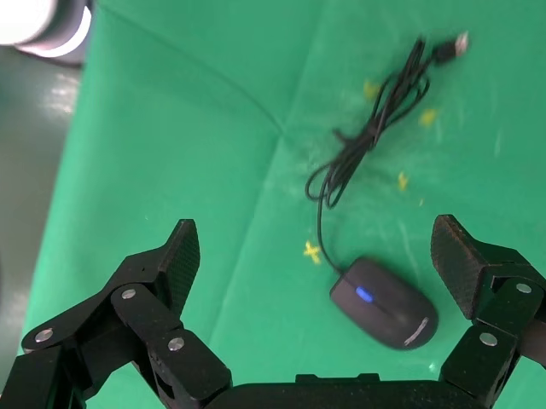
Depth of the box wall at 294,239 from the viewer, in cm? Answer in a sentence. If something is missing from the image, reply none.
none
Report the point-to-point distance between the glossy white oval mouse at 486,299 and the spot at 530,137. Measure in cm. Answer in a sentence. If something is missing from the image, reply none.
none
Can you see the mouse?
yep
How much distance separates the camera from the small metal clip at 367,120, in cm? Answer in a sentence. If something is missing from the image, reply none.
none
